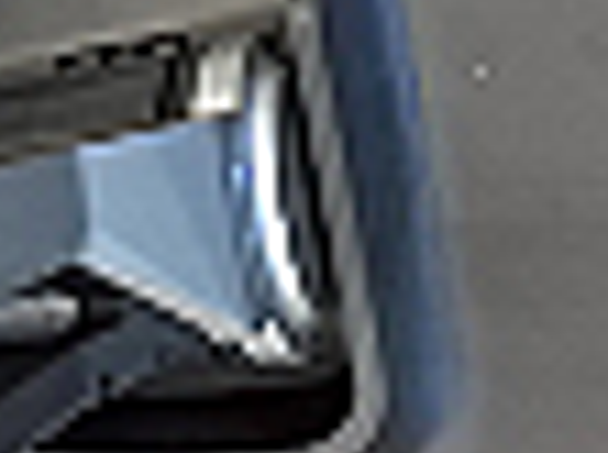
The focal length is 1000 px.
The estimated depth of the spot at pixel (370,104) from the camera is 38.3 cm.
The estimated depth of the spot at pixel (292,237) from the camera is 34.7 cm.
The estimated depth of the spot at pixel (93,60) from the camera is 46.9 cm.
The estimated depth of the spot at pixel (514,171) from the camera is 39.3 cm.
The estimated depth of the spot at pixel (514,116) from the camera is 39.2 cm.
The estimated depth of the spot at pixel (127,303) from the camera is 29.4 cm.
